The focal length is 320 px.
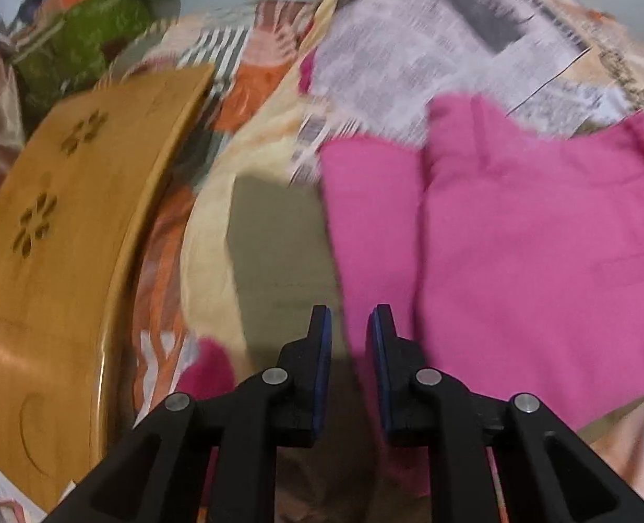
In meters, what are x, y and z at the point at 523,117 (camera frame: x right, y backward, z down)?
(0.170, -0.213, -0.121)

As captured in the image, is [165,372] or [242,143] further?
[242,143]

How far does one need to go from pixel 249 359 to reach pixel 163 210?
208mm

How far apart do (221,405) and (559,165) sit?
0.19 m

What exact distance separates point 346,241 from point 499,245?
0.215 ft

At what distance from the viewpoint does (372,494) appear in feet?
0.29

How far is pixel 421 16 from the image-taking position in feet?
0.78

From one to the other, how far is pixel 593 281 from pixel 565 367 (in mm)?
47

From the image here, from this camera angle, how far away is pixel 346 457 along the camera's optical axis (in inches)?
3.80

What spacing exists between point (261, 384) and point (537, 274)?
11.4cm

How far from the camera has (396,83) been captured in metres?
0.22

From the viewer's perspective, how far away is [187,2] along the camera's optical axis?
868 mm

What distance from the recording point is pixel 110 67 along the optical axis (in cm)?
46.1

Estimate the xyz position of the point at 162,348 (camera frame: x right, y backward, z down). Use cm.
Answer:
(-12.6, -22.3, 6.9)

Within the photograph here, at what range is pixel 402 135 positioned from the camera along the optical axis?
7.92 inches

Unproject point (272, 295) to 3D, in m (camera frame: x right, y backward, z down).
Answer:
(-0.020, -0.126, 0.014)

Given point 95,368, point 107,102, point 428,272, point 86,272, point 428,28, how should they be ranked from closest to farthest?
1. point 428,272
2. point 95,368
3. point 86,272
4. point 428,28
5. point 107,102

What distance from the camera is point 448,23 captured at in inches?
9.11

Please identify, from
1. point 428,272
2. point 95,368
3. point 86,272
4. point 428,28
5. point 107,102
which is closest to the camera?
point 428,272

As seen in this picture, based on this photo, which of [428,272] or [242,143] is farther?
[242,143]

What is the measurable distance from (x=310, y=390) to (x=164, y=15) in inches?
57.57

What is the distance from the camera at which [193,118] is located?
0.995 feet

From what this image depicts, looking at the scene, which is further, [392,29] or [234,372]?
[392,29]
